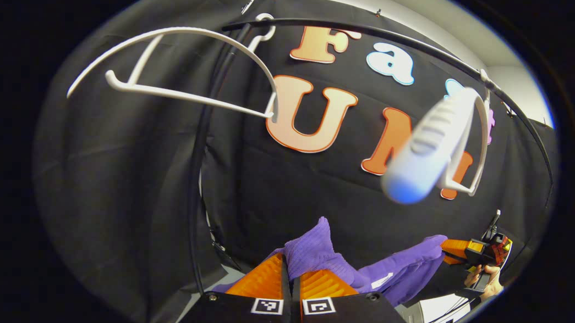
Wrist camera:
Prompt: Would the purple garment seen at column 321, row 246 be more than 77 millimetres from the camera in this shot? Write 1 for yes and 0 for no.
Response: 1

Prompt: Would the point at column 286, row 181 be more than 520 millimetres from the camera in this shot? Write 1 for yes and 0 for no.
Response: 1

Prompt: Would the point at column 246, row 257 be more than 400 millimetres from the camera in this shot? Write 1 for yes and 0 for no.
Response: 1

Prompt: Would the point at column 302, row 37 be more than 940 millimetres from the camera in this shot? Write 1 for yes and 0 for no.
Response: 0

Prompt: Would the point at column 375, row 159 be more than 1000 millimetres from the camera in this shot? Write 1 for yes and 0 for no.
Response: 0

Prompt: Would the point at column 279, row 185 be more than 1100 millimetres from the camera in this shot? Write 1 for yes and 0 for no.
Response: 0

